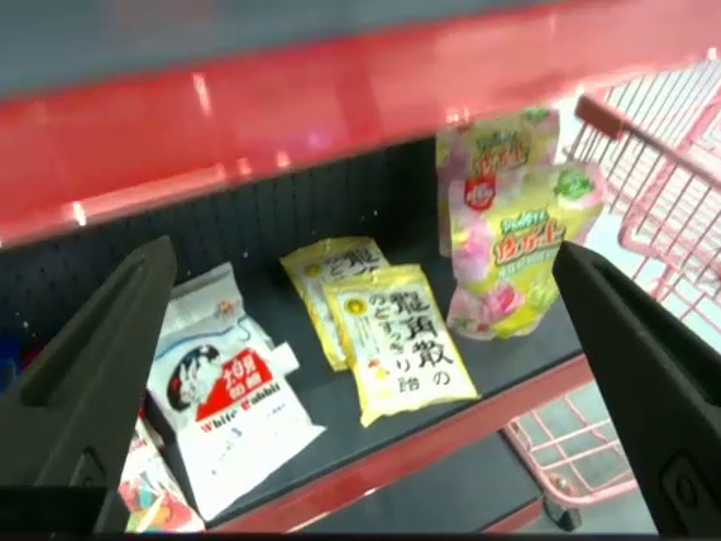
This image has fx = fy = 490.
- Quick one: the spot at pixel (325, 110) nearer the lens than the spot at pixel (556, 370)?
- yes
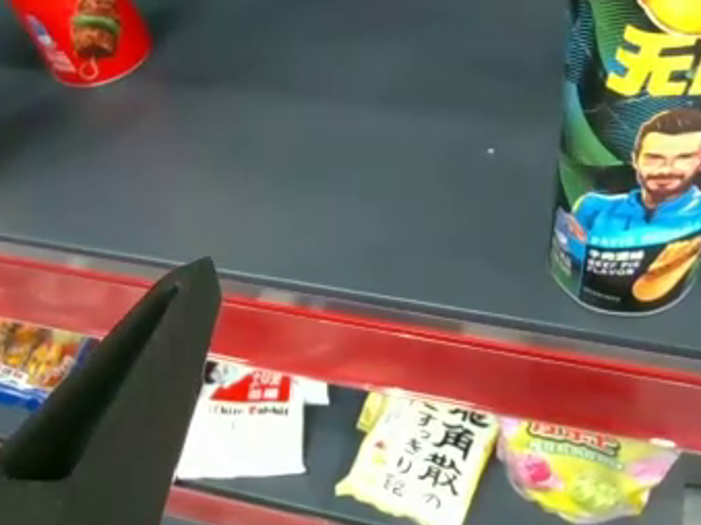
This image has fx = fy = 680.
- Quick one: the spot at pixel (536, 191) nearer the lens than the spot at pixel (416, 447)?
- yes
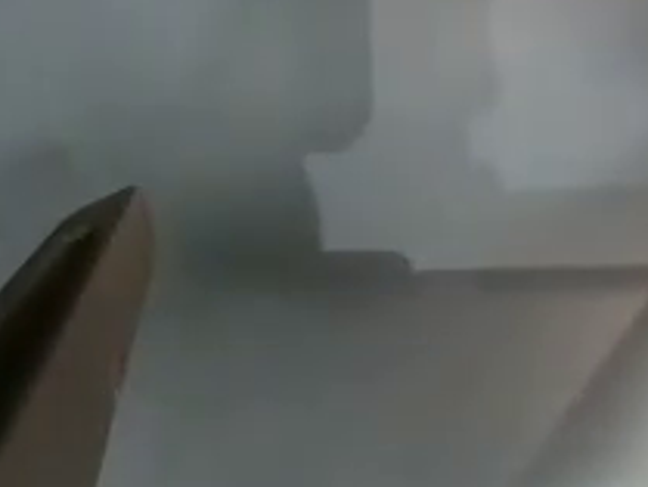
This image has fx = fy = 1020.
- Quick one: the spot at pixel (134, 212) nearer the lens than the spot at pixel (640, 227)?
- yes
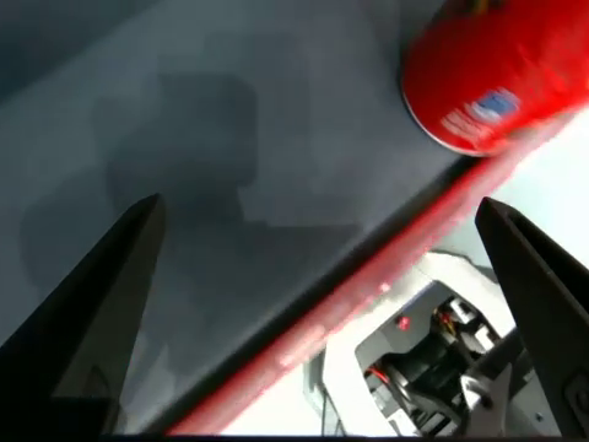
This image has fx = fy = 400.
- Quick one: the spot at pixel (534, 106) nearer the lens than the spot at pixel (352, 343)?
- yes
